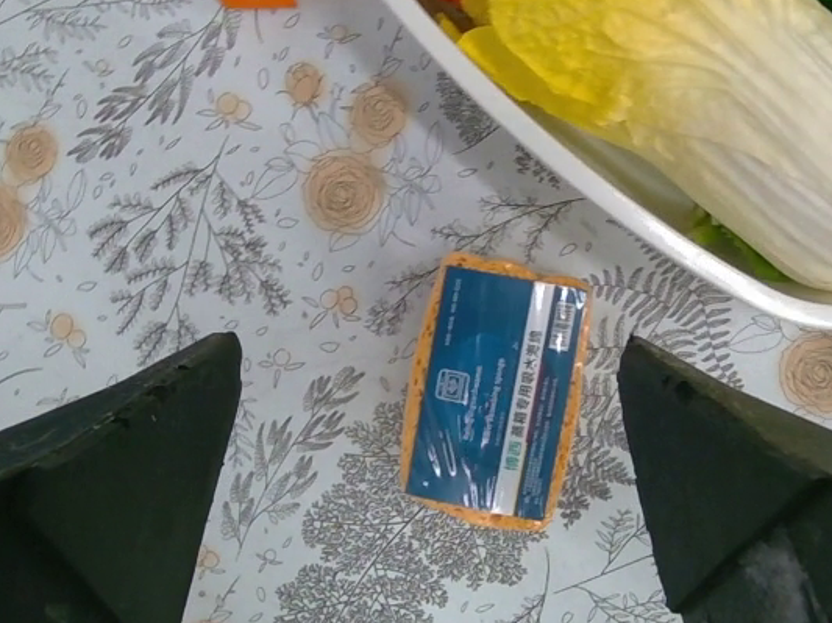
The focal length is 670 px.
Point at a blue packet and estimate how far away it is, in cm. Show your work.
Location: (495, 353)
Endpoints: (469, 520), (520, 264)
Size in pixels = √((520 - 469)² + (520 - 264)²) = 261 px
Real size ≈ 11.1 cm
Distance from the camera = focal length × real size / size in pixels = 670 × 11.1 / 261 = 28.5 cm
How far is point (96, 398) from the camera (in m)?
0.103
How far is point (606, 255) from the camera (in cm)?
31.3
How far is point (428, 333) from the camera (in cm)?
28.8
